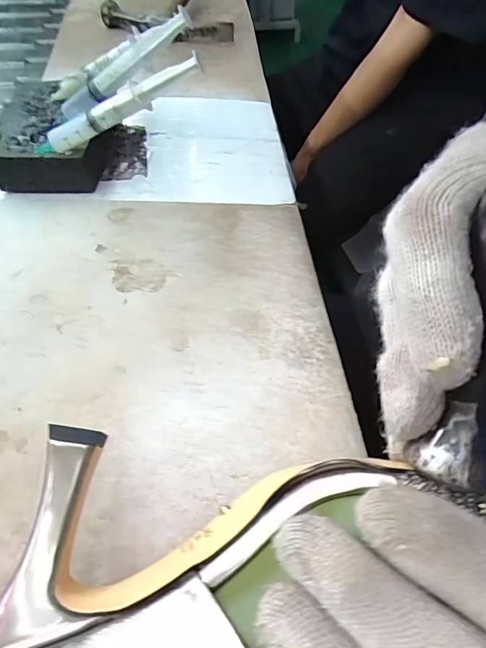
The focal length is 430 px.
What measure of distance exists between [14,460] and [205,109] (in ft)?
1.23

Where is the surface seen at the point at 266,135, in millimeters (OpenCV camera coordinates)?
(23, -184, 418)

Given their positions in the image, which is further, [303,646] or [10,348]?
[10,348]

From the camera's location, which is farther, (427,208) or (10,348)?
(10,348)

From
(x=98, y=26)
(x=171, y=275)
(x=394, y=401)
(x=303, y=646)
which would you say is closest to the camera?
(x=303, y=646)

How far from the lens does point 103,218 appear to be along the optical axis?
1.102 feet

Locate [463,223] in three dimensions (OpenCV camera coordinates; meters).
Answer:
(0.066, -0.030, 0.129)

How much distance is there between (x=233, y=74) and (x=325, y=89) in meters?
0.47

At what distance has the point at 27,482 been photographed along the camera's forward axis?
218mm

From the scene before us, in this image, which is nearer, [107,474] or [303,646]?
[303,646]

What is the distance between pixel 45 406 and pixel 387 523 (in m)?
0.19

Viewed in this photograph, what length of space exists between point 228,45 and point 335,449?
52.6 cm

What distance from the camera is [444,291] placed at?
12.5cm

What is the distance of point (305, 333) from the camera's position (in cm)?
27.6

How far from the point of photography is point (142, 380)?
25.2cm

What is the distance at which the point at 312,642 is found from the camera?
0.12 meters

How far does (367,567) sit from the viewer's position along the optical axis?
12.3 cm

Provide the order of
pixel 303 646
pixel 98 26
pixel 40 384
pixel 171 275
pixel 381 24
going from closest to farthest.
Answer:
pixel 303 646 → pixel 40 384 → pixel 171 275 → pixel 98 26 → pixel 381 24

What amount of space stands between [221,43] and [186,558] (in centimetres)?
58.8

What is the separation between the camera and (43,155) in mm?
329

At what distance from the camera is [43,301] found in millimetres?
287

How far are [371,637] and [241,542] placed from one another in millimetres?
55

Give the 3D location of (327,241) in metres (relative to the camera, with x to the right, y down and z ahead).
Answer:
(0.161, -0.157, 0.808)
